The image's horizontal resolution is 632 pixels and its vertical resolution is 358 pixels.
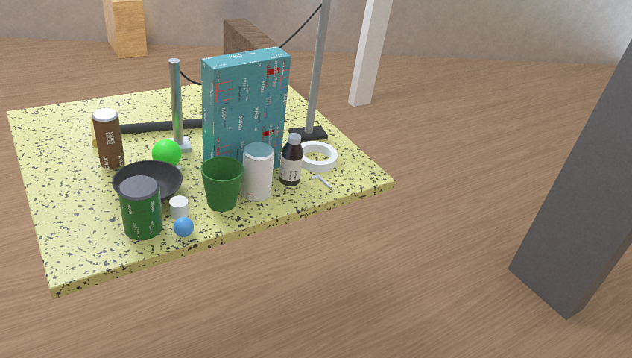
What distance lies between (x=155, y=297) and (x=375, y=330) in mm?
820

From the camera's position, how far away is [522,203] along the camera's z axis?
250.9cm

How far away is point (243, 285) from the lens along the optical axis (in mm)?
1853

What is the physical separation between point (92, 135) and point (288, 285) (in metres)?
0.991

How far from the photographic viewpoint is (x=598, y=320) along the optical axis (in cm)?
194.1

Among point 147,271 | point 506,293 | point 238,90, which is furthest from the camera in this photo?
point 506,293

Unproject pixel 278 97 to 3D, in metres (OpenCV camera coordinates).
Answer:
(-0.083, -0.180, 1.054)

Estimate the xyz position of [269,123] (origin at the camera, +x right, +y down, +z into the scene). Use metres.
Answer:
(-0.105, -0.125, 1.081)

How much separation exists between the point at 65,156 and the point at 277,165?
1.614ft

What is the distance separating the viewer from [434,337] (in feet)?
5.819

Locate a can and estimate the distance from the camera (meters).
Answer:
(141, 207), 0.883 meters

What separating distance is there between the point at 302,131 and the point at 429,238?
1133 mm

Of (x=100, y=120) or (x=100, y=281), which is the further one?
(x=100, y=120)

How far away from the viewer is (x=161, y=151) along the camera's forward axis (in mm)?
1084

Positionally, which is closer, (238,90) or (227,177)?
(238,90)

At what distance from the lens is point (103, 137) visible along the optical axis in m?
1.040

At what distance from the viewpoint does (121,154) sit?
1092 millimetres

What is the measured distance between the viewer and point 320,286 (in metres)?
1.899
